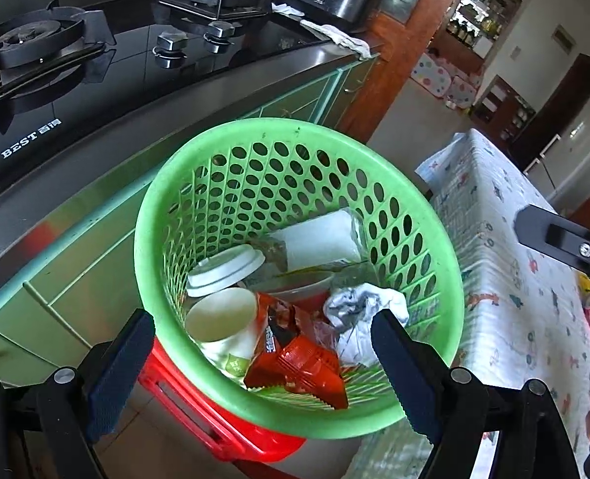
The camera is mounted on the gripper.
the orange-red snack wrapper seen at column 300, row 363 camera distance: 170 millimeters.
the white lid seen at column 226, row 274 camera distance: 286 millimeters.
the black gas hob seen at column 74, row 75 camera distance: 257 millimeters.
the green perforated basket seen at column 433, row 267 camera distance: 262 millimeters.
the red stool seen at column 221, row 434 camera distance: 344 millimeters.
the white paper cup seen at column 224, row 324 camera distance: 229 millimeters.
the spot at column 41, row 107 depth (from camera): 213 millimeters.
